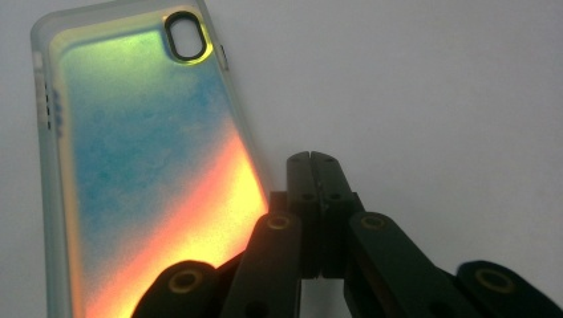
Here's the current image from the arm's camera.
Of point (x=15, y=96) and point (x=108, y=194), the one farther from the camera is point (x=15, y=96).
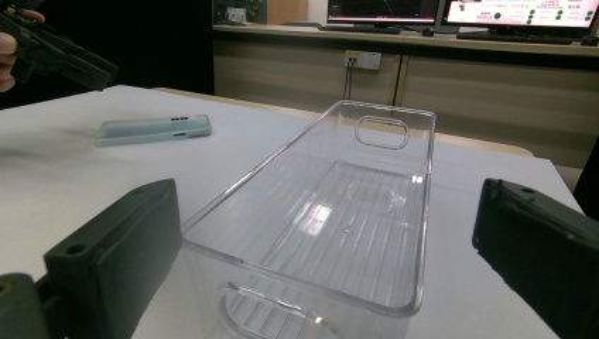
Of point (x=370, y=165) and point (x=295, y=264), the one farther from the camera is point (x=370, y=165).
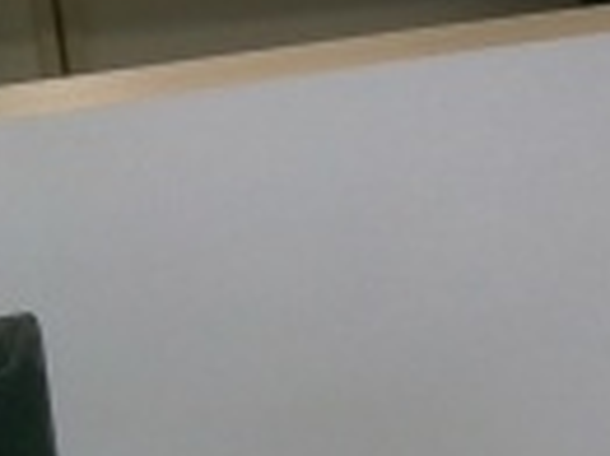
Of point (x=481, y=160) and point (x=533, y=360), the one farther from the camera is point (x=481, y=160).
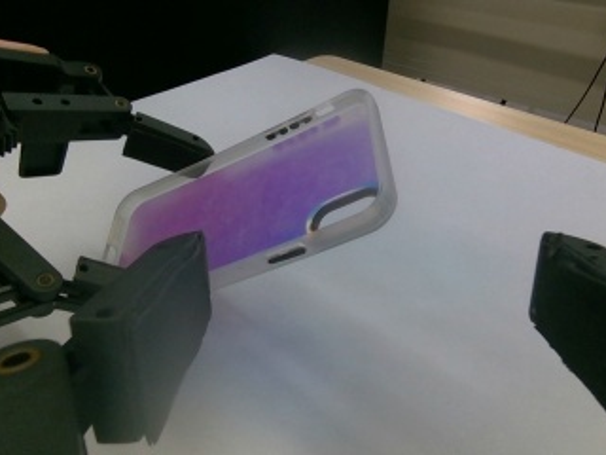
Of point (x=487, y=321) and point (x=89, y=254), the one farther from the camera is point (x=89, y=254).
